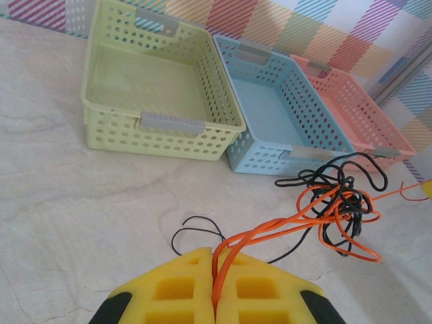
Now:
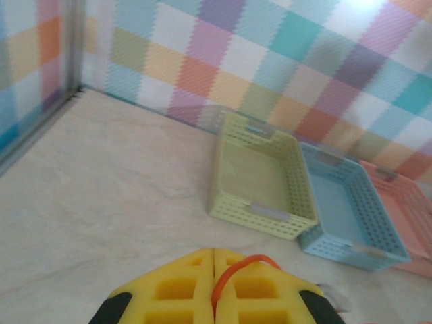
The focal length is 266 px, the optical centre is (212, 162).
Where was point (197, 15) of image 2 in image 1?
out of view
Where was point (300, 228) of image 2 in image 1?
[224, 141]
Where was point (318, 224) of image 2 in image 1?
[247, 130]
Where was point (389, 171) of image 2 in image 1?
[322, 64]
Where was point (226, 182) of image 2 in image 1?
[116, 100]
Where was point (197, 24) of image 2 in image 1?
out of view
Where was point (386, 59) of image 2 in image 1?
out of view
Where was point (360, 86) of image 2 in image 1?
out of view
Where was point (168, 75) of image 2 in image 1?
out of view
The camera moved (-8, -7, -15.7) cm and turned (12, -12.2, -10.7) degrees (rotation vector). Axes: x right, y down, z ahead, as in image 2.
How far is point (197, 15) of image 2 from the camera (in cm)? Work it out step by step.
Match in image 1: out of view, so can't triangulate
Estimated depth ≈ 57.6 cm
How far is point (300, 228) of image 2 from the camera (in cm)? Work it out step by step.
Match in image 1: (224, 141)
Lens distortion: small
Without the rotation = (224, 141) rotated by (-12, 12.2, 10.7) degrees = (281, 205)
Disparity in y = 205 - 228 = -23 px
Pixels from centre = 205 - 162 = 43 px
Depth = (focal length · move down - pixels from centre · move ahead) / disparity = (266 · (-7) - 43 · (-15.7)) / (-23) = (-1862 - (-675.1)) / (-23) = -1186.9 / (-23) = 51.6 cm
